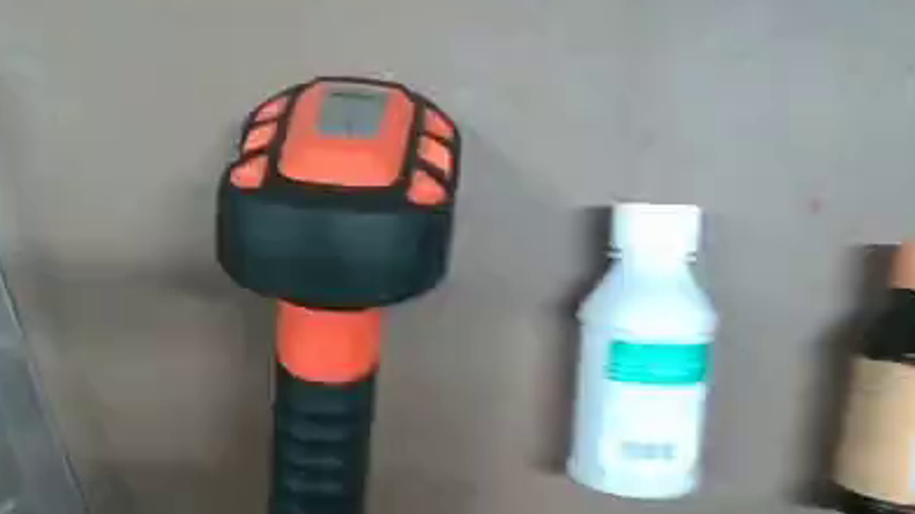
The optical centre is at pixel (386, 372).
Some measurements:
**With the camera at the origin and axes x right, y down, z forward, what are the coordinates of the white bottle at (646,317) in mm?**
(86, -18, 298)

**Estimate the camera-relative 3D coordinates of the barcode scanner. Units: mm. Axes: x right, y down, z forward.**
(-13, -54, 250)

